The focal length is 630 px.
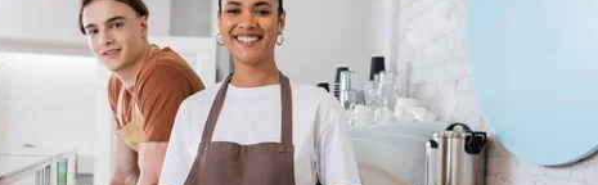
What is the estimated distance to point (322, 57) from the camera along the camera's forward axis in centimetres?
303

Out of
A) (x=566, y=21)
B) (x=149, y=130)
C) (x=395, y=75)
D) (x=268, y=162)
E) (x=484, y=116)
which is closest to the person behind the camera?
(x=268, y=162)

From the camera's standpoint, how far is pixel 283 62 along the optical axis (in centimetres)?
298

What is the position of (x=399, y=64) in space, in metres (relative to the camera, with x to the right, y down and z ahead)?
(0.43, -0.12, 2.69)

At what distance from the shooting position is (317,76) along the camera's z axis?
9.93 feet

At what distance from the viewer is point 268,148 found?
1.01 m

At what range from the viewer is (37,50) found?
404cm

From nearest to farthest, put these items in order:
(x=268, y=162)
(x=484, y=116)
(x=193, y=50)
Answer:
(x=268, y=162) < (x=484, y=116) < (x=193, y=50)

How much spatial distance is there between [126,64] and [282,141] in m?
0.46

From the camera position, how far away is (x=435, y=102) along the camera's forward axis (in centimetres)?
229

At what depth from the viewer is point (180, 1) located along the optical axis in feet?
13.9

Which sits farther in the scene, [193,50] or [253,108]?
[193,50]

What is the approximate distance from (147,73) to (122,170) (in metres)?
0.31

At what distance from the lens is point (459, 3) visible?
6.93 feet

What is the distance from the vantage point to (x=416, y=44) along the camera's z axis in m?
2.49

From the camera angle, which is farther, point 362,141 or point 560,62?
point 362,141

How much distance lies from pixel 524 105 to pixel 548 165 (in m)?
0.17

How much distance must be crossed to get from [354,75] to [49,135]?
8.62ft

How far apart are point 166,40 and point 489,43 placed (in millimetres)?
2039

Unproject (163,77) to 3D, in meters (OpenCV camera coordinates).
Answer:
(-0.27, -0.03, 1.26)

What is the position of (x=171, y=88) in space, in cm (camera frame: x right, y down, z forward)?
(-25, -1, 126)

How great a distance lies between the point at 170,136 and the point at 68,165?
0.62 m

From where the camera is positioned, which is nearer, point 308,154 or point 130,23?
point 308,154
